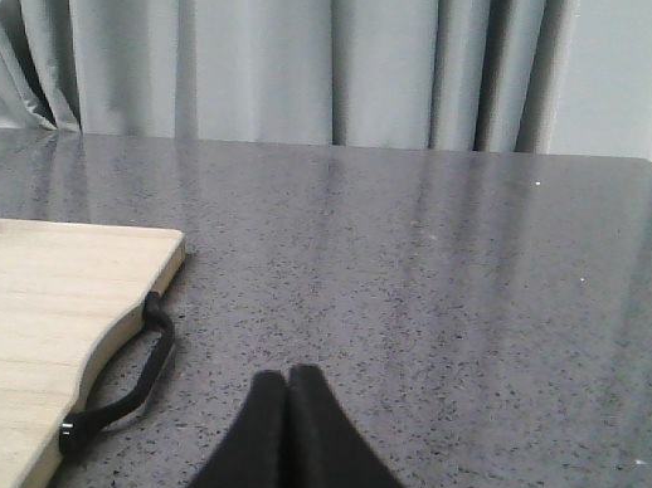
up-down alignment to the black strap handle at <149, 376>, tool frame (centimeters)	down: 7
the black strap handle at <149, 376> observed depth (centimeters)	26
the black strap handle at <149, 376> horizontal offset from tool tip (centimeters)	left: 6
